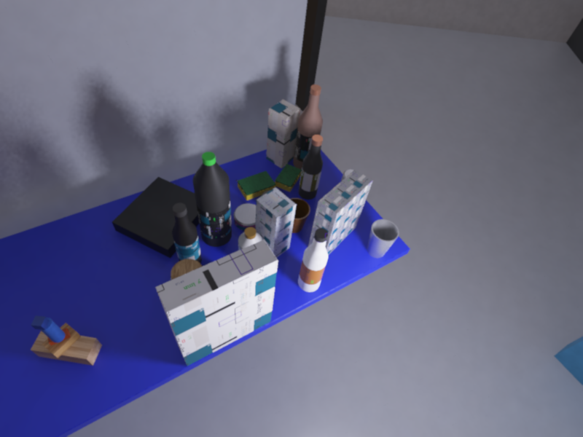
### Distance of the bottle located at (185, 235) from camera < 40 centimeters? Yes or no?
No

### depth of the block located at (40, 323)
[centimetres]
76.1 centimeters or so.

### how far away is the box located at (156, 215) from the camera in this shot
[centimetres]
Approximately 110.7 centimeters.

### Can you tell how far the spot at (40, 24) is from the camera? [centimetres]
I'd say 86.5 centimeters.

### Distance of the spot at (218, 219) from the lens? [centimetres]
Maybe 101.6 centimeters.

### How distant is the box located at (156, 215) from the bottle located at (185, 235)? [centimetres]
My estimate is 21.3 centimeters.

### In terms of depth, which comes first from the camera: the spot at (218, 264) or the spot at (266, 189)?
The spot at (218, 264), by the look of it.

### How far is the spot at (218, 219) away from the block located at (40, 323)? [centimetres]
Around 44.2 centimeters, point to point.

